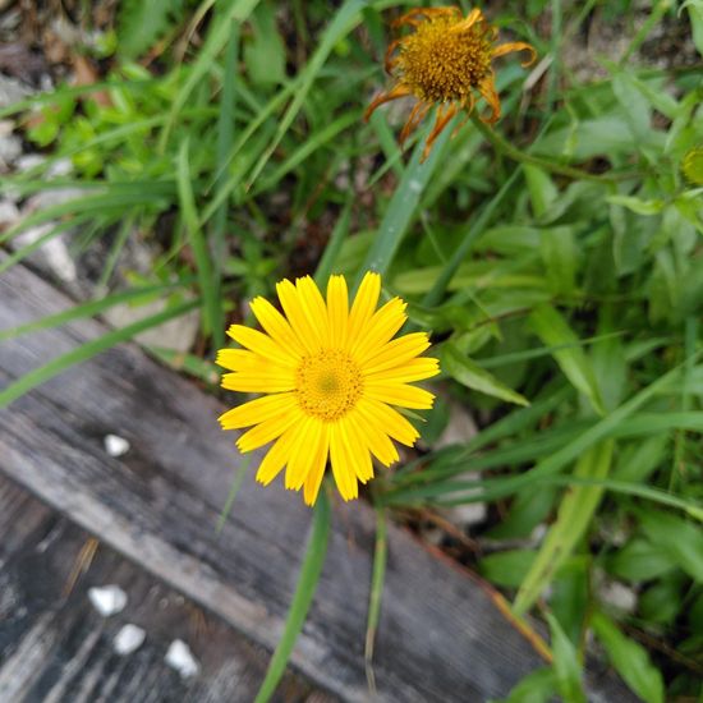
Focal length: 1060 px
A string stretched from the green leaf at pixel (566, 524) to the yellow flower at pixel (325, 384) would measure 0.09 m.
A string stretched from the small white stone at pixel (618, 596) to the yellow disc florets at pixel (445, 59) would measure 0.17 m.
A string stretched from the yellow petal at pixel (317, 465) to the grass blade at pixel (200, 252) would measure 0.07 m.
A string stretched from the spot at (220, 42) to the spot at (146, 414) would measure 0.11 m.
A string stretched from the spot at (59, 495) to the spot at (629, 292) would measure 0.16 m.
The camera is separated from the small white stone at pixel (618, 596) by 0.31 m.
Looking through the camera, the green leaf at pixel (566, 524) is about 0.28 m away.
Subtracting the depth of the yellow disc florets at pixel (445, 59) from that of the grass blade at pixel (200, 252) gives 0.06 m.
